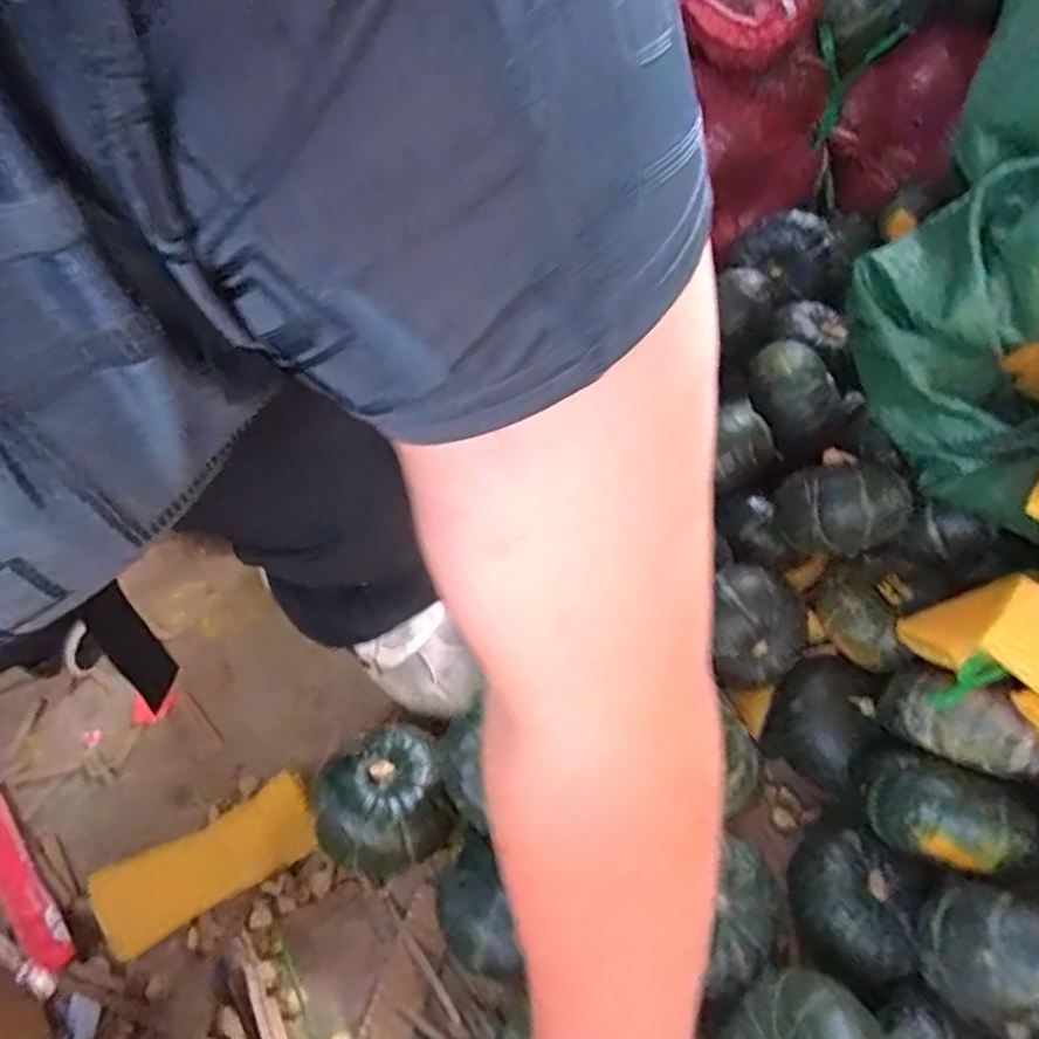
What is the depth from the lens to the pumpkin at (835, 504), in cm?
54.9
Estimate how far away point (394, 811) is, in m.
0.476
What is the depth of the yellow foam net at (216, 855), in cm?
50.7
